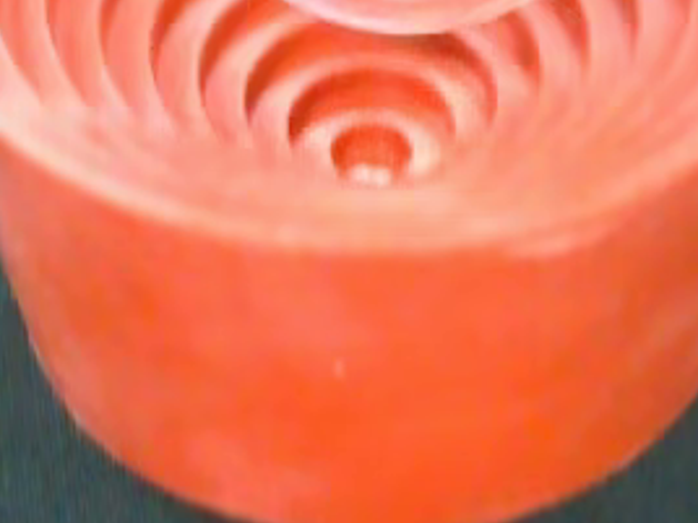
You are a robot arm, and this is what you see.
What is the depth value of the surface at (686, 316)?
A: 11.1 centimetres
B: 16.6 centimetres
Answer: B
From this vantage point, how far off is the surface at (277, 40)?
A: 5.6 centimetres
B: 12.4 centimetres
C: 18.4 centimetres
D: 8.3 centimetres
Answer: C
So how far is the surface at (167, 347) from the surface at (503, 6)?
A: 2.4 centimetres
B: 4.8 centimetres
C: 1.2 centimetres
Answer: B
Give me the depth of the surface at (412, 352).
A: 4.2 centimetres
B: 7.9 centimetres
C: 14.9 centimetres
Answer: C
